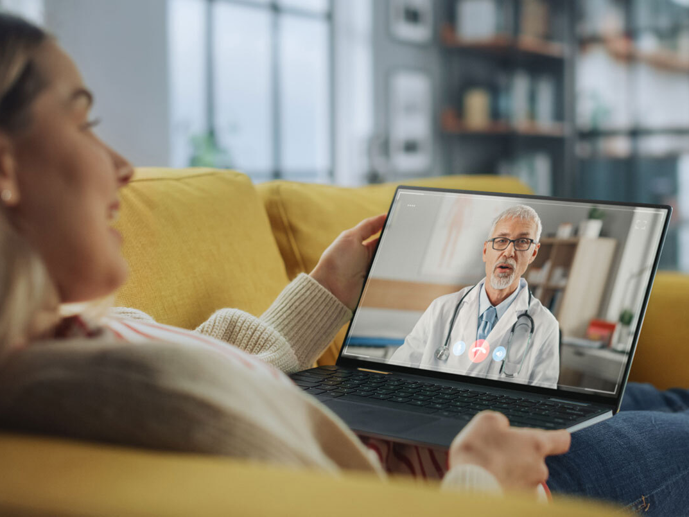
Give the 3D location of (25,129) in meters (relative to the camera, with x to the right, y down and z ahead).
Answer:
(-0.23, -0.09, 0.56)

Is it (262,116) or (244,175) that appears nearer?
(244,175)

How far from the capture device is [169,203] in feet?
3.95

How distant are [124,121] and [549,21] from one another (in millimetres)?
2717

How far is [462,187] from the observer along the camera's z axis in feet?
5.33

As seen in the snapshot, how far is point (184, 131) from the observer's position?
12.8ft

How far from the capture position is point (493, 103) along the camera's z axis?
4.92 m

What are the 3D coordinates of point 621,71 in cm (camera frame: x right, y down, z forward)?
(158, -107, 431)

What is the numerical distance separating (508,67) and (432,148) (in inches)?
27.9

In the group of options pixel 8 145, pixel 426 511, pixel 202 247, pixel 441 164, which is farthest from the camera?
pixel 441 164

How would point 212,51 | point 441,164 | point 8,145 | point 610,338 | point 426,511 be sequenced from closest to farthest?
1. point 426,511
2. point 8,145
3. point 610,338
4. point 212,51
5. point 441,164

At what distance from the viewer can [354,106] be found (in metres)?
4.70

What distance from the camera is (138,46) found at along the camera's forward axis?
3.38 meters

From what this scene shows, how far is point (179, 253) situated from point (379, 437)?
0.56 meters

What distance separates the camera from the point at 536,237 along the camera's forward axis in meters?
0.96

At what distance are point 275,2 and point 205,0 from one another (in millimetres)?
506

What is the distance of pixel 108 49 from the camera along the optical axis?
10.6ft

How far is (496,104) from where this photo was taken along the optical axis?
492cm

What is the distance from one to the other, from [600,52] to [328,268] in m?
3.82

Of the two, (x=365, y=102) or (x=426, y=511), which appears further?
(x=365, y=102)

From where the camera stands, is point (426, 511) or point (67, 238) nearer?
point (426, 511)

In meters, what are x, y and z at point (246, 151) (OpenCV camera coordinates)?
(-0.54, -0.59, 4.26)

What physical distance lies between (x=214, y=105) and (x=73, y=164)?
11.8 feet
